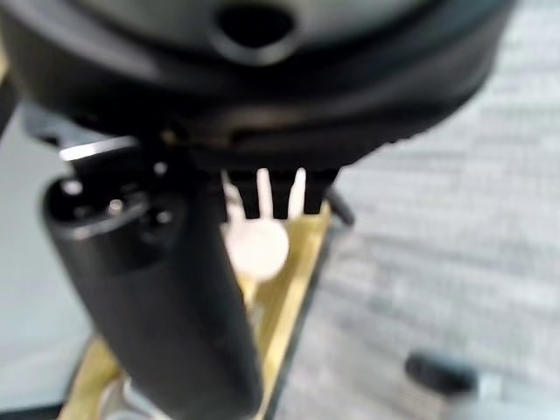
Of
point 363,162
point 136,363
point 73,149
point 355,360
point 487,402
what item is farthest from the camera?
point 363,162

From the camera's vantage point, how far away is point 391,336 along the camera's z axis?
20.84 inches

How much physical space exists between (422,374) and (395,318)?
0.331ft

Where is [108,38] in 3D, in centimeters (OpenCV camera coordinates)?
(-2.7, -2.8, 4.1)

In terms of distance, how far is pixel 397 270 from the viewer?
1.840 ft

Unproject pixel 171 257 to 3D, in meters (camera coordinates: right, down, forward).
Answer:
(-0.031, 0.012, 0.077)

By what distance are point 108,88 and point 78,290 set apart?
0.188ft

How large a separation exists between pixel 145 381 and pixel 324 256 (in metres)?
0.585

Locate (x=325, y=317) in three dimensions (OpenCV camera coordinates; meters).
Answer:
(0.106, 0.233, 0.609)

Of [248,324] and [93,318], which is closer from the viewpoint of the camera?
[93,318]

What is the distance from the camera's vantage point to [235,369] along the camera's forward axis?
110mm

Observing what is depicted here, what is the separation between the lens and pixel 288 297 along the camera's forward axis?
1.744ft

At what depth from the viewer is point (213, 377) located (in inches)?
4.09

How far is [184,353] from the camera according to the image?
0.092 metres

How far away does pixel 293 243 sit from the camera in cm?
57.5

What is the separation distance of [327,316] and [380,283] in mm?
142

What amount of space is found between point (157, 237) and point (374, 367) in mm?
588

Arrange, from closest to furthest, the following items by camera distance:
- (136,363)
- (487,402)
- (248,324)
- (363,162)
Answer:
1. (136,363)
2. (248,324)
3. (487,402)
4. (363,162)

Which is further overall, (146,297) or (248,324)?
(248,324)

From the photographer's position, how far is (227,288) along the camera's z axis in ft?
0.325

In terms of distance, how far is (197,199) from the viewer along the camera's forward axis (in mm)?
81

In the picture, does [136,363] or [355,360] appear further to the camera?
[355,360]

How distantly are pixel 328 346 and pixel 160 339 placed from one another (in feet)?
1.892
